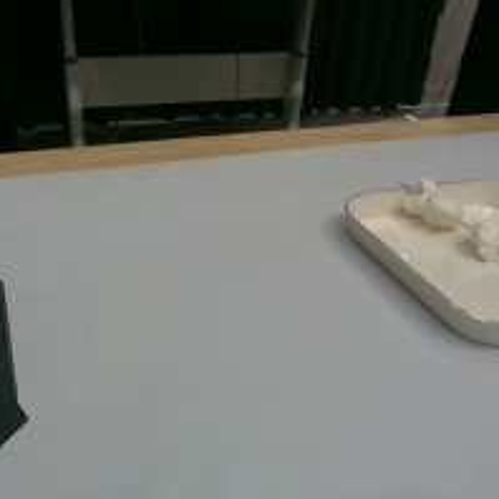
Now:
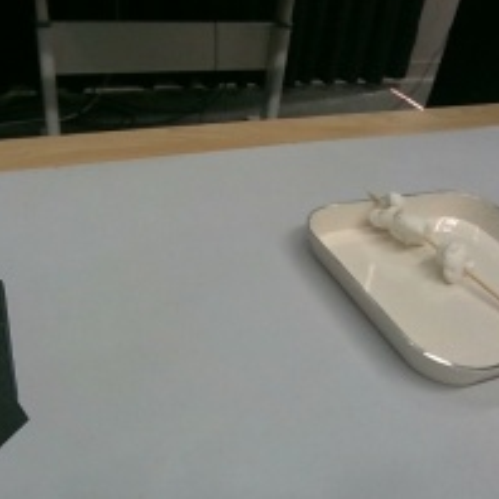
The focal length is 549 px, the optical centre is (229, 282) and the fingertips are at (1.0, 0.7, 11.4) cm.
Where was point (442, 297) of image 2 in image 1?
[478, 271]
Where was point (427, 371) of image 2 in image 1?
[470, 334]
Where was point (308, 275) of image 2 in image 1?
[347, 256]
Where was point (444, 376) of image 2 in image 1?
[488, 337]
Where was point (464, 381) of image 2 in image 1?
out of view
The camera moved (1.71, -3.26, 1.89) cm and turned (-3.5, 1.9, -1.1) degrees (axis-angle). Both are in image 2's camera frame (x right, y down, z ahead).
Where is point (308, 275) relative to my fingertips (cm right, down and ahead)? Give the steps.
In image 1: (347, 256)
Lens distortion: small
With the camera's turn undone = (347, 256) rotated by (3.5, -1.9, 1.1) degrees = (329, 225)
Parallax in y = 225 − 275 = -50 px
Pixels from centre = 225 − 282 = -57 px
Depth = (focal length × move down − pixels from centre × move ahead) ÷ parallax = (549 × (-3.26) − (-57) × 1.89) ÷ (-50) = (-1789.74 − (-107.73)) ÷ (-50) = -1682.01 ÷ (-50) = 33.6 cm
Right of the camera = (x − centre x) × depth ÷ focal length = (308 − 229) × 33.6 ÷ 549 = 4.8 cm
Down from the camera = (y − centre y) × depth ÷ focal length = (275 − 282) × 33.6 ÷ 549 = -0.4 cm
Offset = (right, down, depth) − fingertips = (4.8, -0.4, 33.6) − (1.0, 0.7, 11.4) = (3.8, -1.1, 22.2) cm
Would the fingertips close on that exact spot? no
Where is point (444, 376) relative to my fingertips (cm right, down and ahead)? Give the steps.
In image 1: (488, 337)
Lens distortion: small
With the camera's turn undone = (488, 337) rotated by (3.5, -1.9, 1.1) degrees = (464, 307)
Parallax in y = 307 − 376 = -69 px
Pixels from centre = 307 − 282 = 25 px
Depth = (focal length × move down − pixels from centre × move ahead) ÷ parallax = (549 × (-3.26) − 25 × 1.89) ÷ (-69) = (-1789.74 − 47.25) ÷ (-69) = -1836.99 ÷ (-69) = 26.6 cm
Right of the camera = (x − centre x) × depth ÷ focal length = (444 − 229) × 26.6 ÷ 549 = 10.4 cm
Down from the camera = (y − centre y) × depth ÷ focal length = (376 − 282) × 26.6 ÷ 549 = 4.6 cm
Offset = (right, down, depth) − fingertips = (10.4, 4.6, 26.6) − (1.0, 0.7, 11.4) = (9.4, 3.9, 15.2) cm
Would the fingertips close on that exact spot? no
